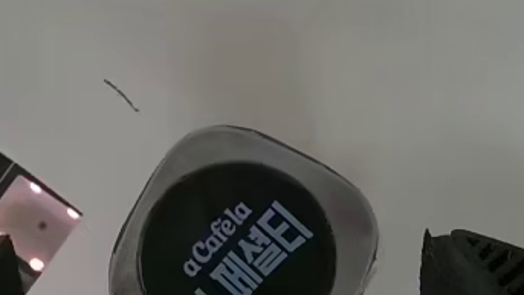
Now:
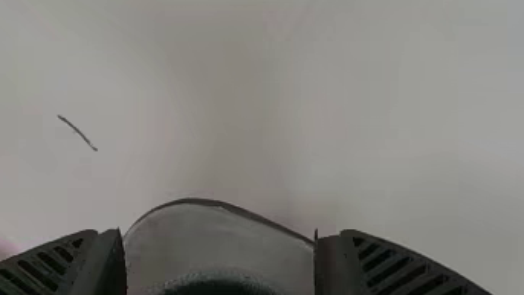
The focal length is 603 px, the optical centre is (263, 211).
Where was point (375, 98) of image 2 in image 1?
[398, 66]
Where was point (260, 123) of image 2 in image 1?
[290, 89]
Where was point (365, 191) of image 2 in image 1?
[389, 153]
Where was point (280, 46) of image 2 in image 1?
[309, 18]
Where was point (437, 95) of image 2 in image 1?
[458, 63]
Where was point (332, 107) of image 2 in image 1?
[357, 75]
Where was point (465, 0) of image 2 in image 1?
out of view
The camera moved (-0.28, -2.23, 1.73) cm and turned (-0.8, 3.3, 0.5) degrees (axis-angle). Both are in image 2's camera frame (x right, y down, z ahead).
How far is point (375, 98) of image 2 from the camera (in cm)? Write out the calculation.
Match in image 1: (398, 66)
Lens distortion: small
Without the rotation = (398, 66) rotated by (0.8, -3.3, -0.5) degrees = (361, 58)
Parallax in y = 58 - 98 = -40 px
Pixels from centre = 58 - 211 = -153 px
Depth = (focal length × move down - pixels from centre × move ahead) / parallax = (603 × (-2.23) - (-153) × 1.73) / (-40) = (-1344.69 - (-264.69)) / (-40) = -1080 / (-40) = 27.0 cm
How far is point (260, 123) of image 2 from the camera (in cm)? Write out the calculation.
Match in image 1: (290, 89)
Lens distortion: small
Without the rotation = (290, 89) rotated by (0.8, -3.3, -0.5) degrees = (254, 80)
Parallax in y = 80 - 123 = -43 px
Pixels from centre = 80 - 211 = -131 px
Depth = (focal length × move down - pixels from centre × move ahead) / parallax = (603 × (-2.23) - (-131) × 1.73) / (-43) = (-1344.69 - (-226.63)) / (-43) = -1118.06 / (-43) = 26.0 cm
